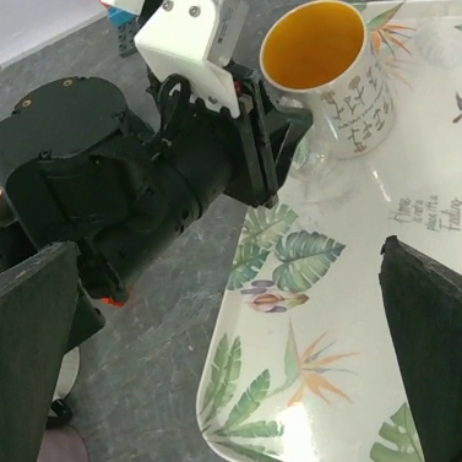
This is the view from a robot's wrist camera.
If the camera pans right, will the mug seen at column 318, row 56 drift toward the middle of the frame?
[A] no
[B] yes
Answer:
[B]
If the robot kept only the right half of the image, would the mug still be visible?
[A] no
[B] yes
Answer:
[B]
